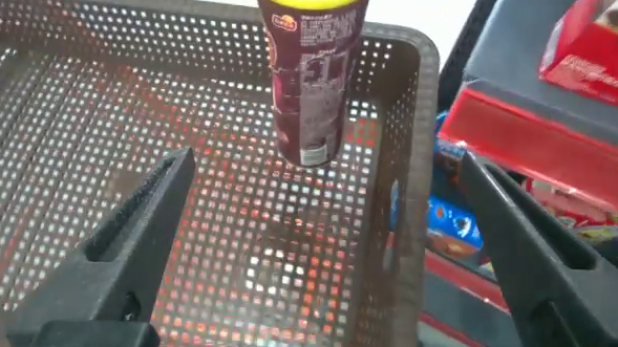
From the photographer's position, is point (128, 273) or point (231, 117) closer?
point (128, 273)

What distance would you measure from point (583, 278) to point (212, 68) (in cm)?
36.4

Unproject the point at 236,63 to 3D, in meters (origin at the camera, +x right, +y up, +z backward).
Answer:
(-0.075, 0.115, -0.360)

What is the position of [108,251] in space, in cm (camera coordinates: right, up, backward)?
(-4.9, -1.9, -8.3)

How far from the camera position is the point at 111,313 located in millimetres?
70

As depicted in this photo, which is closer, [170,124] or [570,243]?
[570,243]

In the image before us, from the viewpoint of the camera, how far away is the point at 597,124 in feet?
0.717

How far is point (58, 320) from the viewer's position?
6.2 centimetres

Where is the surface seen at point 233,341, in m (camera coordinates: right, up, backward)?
(-0.065, -0.145, -0.292)

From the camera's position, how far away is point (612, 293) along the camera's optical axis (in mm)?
74

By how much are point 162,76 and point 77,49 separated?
4.01 inches

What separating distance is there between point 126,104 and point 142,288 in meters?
0.347

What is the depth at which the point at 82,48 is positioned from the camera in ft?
1.251

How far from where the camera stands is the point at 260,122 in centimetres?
36.6

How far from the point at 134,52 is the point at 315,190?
24.8cm

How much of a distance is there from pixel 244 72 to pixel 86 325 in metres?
0.336

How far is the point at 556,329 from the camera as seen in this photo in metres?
0.078

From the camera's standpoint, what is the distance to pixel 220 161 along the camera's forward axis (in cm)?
35.0

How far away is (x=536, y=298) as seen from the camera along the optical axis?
0.278 feet

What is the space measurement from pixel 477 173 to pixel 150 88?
0.364 m
